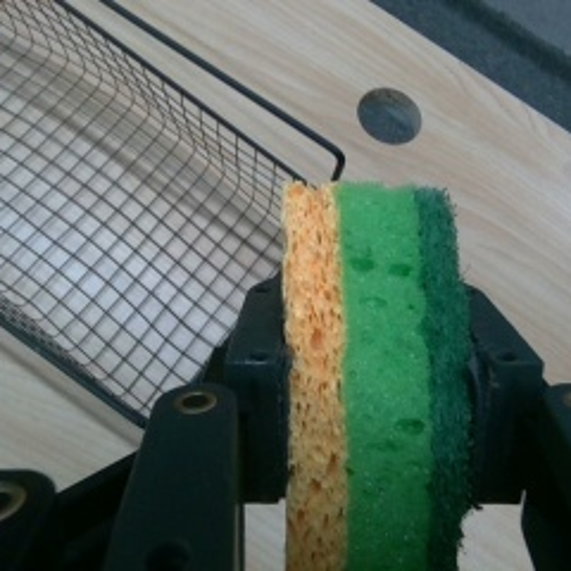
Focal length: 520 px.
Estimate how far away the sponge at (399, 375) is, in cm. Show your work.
True span ~ 2.5 cm
Opposite edges: (290, 377), (461, 374)
Span in the image = sqrt((461 - 290)**2 + (377 - 374)**2) = 171 px
Distance from the camera = focal length * true span / span in the image = 520 * 2.5 / 171 = 7.6 cm
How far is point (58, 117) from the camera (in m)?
0.33
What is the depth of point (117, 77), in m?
0.35
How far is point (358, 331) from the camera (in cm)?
7.8
